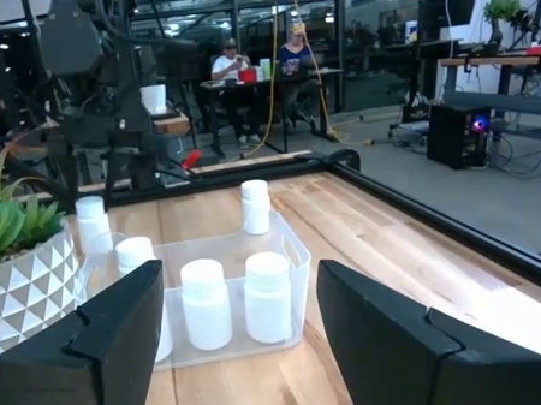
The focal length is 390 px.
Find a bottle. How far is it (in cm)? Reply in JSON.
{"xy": [204, 287], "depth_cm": 30.8}
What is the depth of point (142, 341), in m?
0.085
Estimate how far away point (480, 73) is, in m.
3.420
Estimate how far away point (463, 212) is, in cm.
254.8
